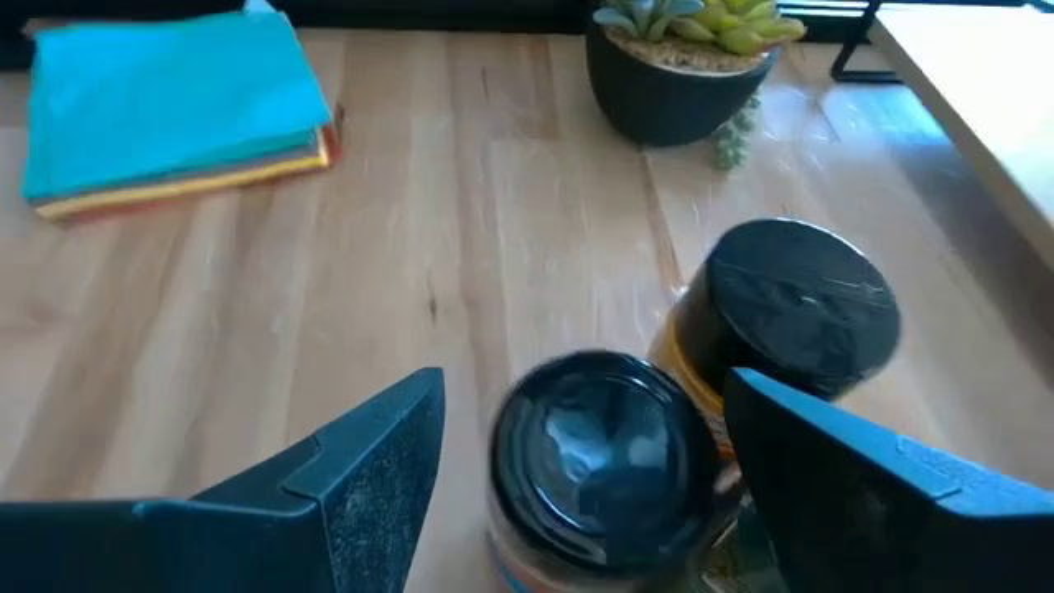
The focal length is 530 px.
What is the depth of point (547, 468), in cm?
10.0
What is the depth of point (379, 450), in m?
0.072
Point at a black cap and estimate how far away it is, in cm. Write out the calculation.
Location: (601, 443)
Edges: (492, 446), (713, 480)
Size in pixels = √((713 − 492)² + (480 − 446)²) = 224 px
Real size ≈ 4.3 cm
Distance from the camera = focal length × real size ÷ size in pixels = 530 × 4.3 ÷ 224 = 10.2 cm
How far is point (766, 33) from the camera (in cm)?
25.1
